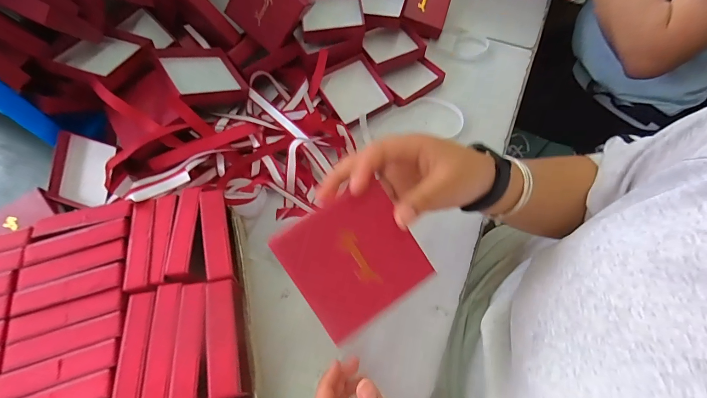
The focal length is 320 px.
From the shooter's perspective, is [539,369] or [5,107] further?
[5,107]

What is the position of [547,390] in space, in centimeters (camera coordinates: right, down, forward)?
(13.5, 13.4, 22.5)

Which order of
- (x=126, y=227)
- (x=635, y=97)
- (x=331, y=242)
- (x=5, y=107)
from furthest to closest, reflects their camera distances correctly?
(x=635, y=97) > (x=5, y=107) > (x=126, y=227) > (x=331, y=242)

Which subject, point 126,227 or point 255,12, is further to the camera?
point 255,12

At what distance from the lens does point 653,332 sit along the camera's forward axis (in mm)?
193

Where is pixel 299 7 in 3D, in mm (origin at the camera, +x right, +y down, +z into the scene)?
(-74, -262, 440)

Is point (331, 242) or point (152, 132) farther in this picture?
point (152, 132)

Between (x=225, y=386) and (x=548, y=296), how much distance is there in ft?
0.85

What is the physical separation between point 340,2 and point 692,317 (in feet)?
1.81

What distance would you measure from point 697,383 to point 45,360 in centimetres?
43.9

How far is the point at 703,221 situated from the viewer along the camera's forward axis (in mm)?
199

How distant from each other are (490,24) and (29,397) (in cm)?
87.9

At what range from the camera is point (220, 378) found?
0.24 m

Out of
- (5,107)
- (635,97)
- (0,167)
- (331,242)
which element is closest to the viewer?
(331,242)

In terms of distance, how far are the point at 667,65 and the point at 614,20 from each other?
0.11 meters

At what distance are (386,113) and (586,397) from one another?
39.5 cm

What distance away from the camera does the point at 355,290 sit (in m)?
0.23

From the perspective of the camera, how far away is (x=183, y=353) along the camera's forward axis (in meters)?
0.26

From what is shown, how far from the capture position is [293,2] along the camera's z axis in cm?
43.7

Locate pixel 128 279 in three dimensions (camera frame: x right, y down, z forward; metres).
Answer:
(-0.197, 0.071, 0.282)

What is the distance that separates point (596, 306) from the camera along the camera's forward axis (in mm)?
224

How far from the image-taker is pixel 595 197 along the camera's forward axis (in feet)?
1.03

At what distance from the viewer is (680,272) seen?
0.19m
